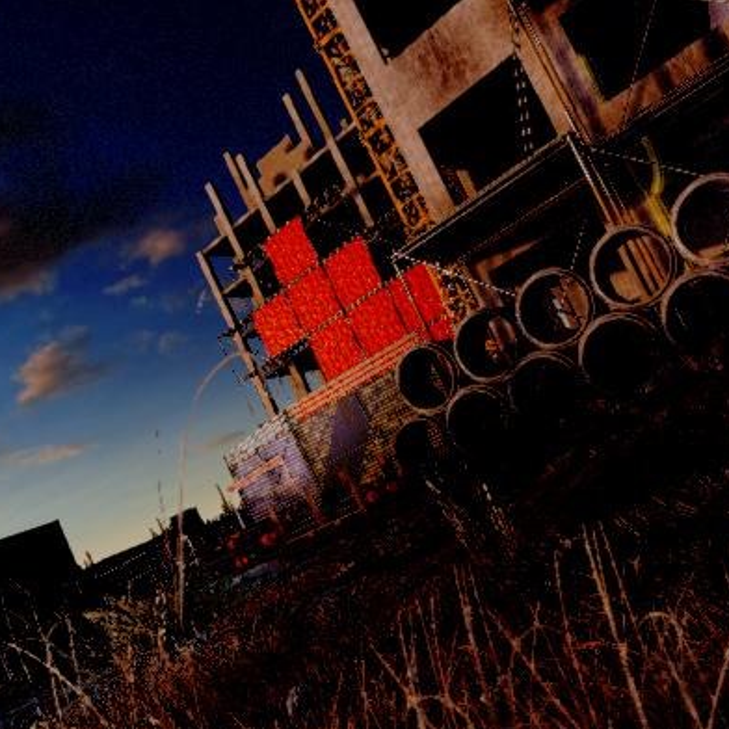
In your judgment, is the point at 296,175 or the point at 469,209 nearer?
the point at 469,209

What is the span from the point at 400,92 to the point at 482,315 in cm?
798

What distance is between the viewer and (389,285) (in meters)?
41.4

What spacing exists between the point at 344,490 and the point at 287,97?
46.4m

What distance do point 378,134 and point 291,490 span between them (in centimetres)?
2019

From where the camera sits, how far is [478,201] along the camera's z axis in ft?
36.8

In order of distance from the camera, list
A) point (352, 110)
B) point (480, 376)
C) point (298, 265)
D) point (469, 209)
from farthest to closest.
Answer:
point (298, 265) > point (352, 110) > point (469, 209) > point (480, 376)

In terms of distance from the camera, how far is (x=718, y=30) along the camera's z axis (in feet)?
36.0

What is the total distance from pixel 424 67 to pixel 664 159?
6.33m

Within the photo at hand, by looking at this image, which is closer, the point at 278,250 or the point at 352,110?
the point at 352,110

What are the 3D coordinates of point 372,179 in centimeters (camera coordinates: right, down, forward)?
(94, -1334, 4396)

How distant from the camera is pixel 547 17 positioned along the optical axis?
12.8 metres

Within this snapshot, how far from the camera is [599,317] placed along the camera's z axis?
29.0ft

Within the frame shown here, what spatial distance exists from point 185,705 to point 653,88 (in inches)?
531

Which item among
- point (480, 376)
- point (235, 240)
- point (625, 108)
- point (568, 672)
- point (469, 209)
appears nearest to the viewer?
point (568, 672)

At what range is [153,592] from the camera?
18544 millimetres

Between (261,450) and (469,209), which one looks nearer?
(469,209)

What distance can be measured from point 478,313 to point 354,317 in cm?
3409

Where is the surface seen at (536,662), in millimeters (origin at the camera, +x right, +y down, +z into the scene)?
(389, 670, 1268)

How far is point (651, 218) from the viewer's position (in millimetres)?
12004

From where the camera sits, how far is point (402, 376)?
1051 cm

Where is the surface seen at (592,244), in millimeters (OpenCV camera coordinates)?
(7646, -3996, 19009)

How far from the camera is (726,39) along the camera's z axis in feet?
35.9
